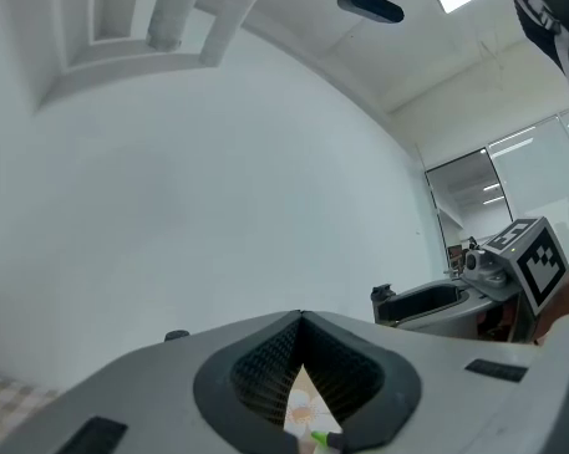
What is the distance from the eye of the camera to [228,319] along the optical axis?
19.40 inches

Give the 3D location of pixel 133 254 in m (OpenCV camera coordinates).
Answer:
(-0.369, 0.071, 0.402)

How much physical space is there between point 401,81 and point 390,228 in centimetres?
231.2

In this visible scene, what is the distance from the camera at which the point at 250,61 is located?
0.757 metres

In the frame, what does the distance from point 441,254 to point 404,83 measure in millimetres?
2387

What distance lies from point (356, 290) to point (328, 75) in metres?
1.980

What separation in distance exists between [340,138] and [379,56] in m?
1.745

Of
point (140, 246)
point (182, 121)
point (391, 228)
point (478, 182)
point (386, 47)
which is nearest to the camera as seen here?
point (140, 246)

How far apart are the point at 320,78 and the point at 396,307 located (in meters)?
1.514

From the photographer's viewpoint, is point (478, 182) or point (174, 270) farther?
point (478, 182)

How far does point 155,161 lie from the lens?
46.7 cm

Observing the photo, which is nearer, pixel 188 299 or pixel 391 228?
pixel 188 299

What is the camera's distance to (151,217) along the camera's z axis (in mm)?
441

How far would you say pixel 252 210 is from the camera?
0.612 m

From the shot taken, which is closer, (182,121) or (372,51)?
(182,121)

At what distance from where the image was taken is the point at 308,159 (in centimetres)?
82.3

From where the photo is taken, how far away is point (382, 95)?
212.8 cm

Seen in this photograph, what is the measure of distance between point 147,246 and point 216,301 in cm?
22.5

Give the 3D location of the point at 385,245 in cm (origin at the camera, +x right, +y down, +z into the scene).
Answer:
(61.5, 12.2, 105.3)

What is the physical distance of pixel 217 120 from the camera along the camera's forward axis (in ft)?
1.968

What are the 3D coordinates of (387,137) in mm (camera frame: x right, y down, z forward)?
(1055, -925, 1632)

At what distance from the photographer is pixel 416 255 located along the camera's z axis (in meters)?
1.326

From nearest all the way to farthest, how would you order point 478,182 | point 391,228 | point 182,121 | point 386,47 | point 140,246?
point 140,246
point 182,121
point 391,228
point 386,47
point 478,182
